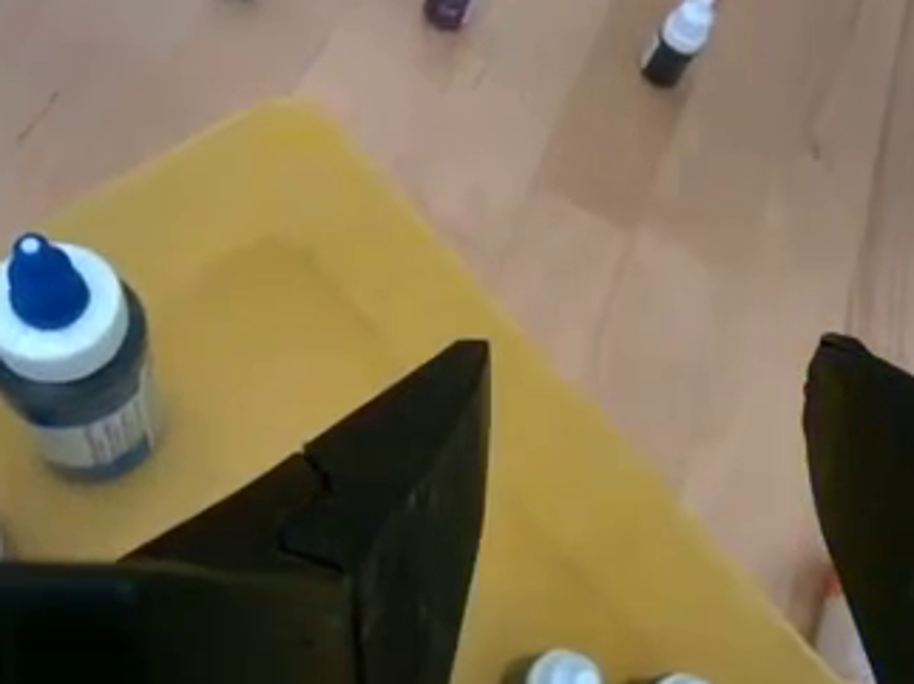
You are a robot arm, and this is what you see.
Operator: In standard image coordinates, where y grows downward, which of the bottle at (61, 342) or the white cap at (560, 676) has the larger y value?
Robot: the white cap
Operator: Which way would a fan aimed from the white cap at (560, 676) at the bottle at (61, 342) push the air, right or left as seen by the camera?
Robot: left
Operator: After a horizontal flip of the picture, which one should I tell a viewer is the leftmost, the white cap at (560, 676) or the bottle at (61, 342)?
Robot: the white cap
